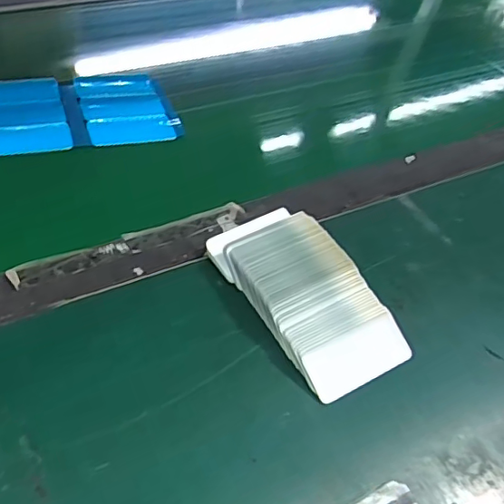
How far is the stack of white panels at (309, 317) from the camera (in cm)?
39.5
